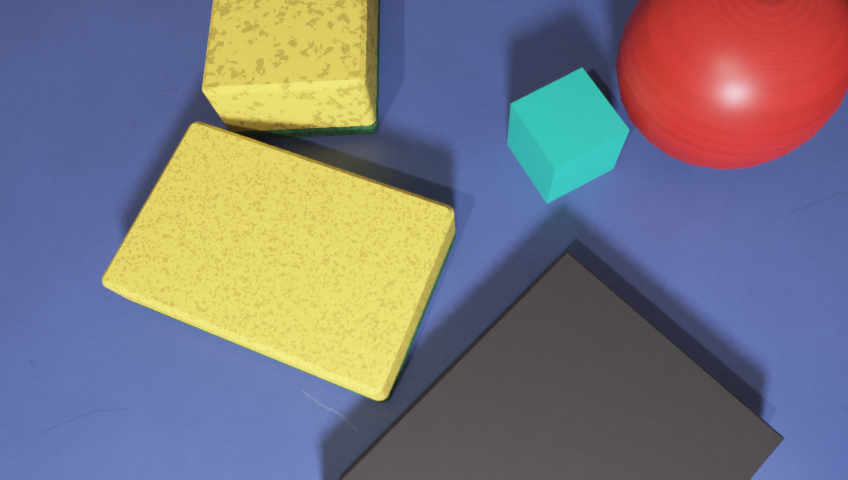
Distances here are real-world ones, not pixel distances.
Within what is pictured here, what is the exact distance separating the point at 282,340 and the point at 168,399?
5.7cm

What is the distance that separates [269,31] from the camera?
25.5cm

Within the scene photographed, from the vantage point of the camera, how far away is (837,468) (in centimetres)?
22.1

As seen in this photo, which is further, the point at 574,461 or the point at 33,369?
the point at 33,369

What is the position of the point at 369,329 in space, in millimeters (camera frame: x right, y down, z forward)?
(-18, 30, 223)

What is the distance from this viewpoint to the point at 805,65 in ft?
0.662

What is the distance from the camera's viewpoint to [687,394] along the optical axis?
213 millimetres

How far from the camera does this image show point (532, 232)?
258mm

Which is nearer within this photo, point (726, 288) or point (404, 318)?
point (404, 318)

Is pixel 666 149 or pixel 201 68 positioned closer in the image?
pixel 666 149

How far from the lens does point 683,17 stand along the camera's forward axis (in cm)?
21.1

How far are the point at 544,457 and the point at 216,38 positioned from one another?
7.58 inches

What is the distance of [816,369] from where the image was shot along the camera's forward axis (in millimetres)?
232

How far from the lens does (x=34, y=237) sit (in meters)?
0.273

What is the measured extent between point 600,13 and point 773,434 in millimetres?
183

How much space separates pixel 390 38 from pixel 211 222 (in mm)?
117

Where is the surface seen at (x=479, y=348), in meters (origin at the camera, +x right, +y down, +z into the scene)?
(0.019, 0.036, 0.223)
